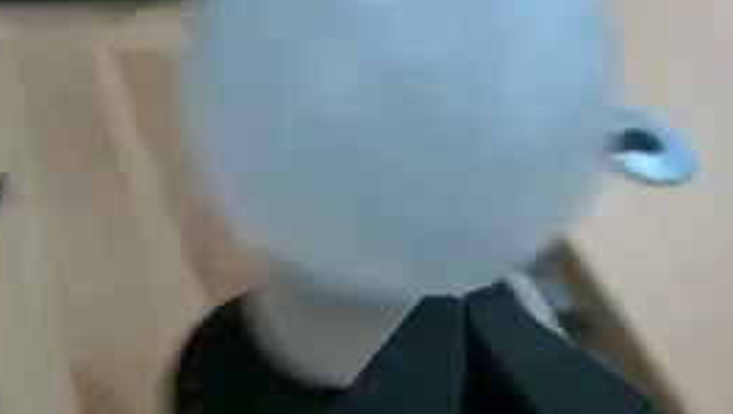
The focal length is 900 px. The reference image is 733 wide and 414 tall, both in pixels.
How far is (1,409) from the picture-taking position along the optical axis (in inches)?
14.55

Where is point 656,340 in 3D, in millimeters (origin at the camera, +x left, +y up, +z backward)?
(-151, -69, -465)

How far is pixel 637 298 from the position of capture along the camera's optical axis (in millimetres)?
484

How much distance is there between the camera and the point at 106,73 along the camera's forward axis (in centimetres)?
53.3

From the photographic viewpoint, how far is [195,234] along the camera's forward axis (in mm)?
456

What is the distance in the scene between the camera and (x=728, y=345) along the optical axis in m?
0.474

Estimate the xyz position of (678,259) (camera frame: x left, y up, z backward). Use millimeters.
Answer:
(-181, -30, -514)

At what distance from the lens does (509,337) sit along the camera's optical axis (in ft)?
0.299

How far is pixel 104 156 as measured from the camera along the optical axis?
0.483 meters

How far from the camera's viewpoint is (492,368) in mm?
86

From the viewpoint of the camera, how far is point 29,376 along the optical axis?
0.382 meters

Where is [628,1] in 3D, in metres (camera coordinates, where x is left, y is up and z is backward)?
(-0.217, 0.169, -0.729)
